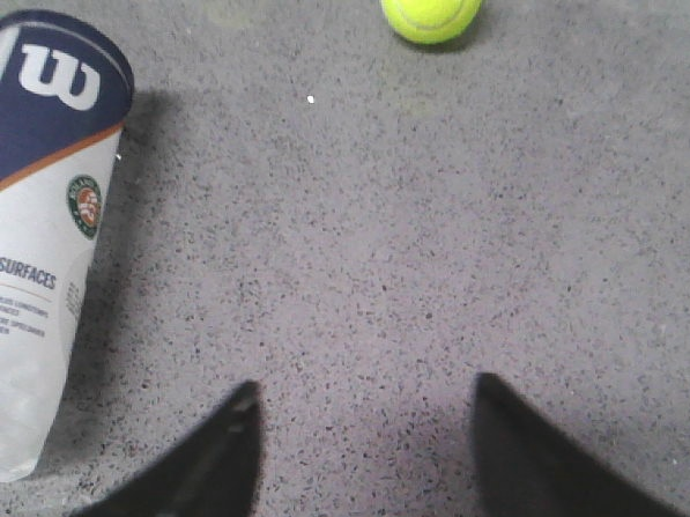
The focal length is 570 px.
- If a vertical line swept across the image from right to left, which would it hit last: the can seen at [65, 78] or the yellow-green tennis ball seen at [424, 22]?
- the can
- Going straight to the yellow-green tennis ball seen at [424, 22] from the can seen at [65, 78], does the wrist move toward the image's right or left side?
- right
